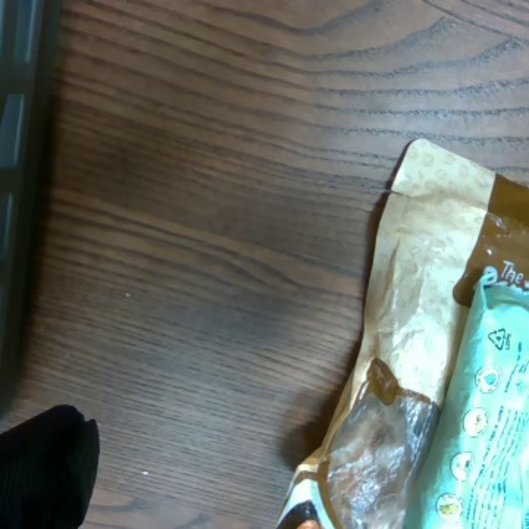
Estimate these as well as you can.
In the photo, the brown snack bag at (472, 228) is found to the right of the gripper.
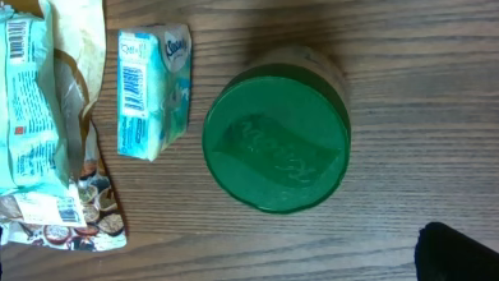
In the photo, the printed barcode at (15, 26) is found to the left of the gripper.
